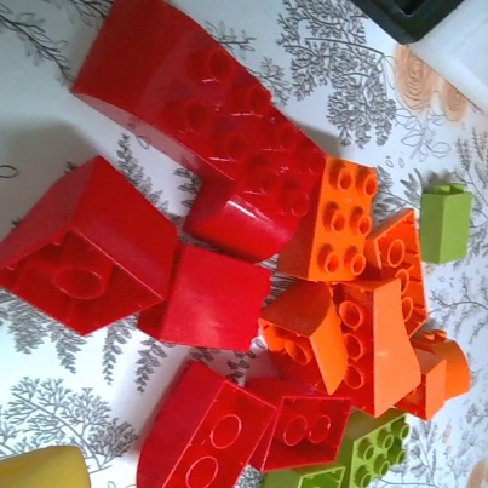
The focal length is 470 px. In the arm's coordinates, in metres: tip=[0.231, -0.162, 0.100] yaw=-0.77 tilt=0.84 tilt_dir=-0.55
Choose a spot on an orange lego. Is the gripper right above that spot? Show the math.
Orange lego: at (300, 321)
Spot straight below the gripper: (118, 348)
Offset right in the image ≈ 0.061 m
Offset up in the image ≈ -0.002 m
Image right, in the arm's axes = (cos(yaw), sin(yaw)) = (cos(-0.77), sin(-0.77)) = (0.718, -0.696)
Image up, in the arm's axes = (-sin(yaw), cos(yaw)) = (0.696, 0.718)
Move = offset right × image right + offset up × image up = 0.061 × (0.718, -0.696) + (-0.002) × (0.696, 0.718) = (0.042, -0.044) m
New position = tip + move = (0.231, -0.162) + (0.042, -0.044) = (0.273, -0.206) m
Length of the move = √(0.042² + (-0.044)²) = 0.061 m
Lined up (within 0.02 m)? 0.061 ≥ 0.02, so no
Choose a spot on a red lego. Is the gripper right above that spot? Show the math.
Red lego: at (204, 436)
Spot straight below the gripper: (118, 348)
Offset right in the image ≈ 0.016 m
Offset up in the image ≈ -0.033 m
Image right, in the arm's axes = (cos(yaw), sin(yaw)) = (cos(-0.77), sin(-0.77)) = (0.718, -0.696)
Image up, in the arm's axes = (-sin(yaw), cos(yaw)) = (0.696, 0.718)
Move = offset right × image right + offset up × image up = 0.016 × (0.718, -0.696) + (-0.033) × (0.696, 0.718) = (-0.011, -0.035) m
New position = tip + move = (0.231, -0.162) + (-0.011, -0.035) = (0.220, -0.197) m
Length of the move = √((-0.011)² + (-0.035)²) = 0.037 m
Lined up (within 0.02 m)? 0.037 ≥ 0.02, so no
